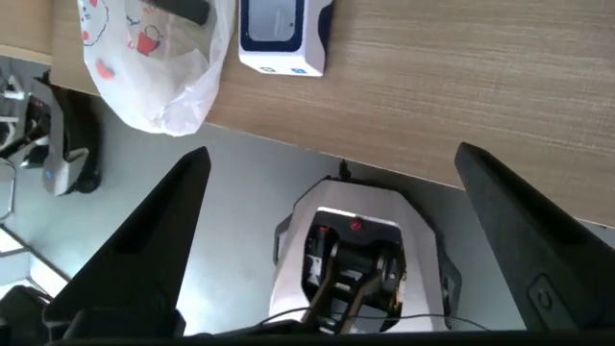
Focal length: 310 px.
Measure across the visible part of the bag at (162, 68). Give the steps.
Real size ~ 18.4 cm
Edge pixels: (87, 68), (221, 68)
Apparent size = 221 - 87 = 134 px
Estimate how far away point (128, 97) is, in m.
0.443
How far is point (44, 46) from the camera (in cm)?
68.3
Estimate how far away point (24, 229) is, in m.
2.418
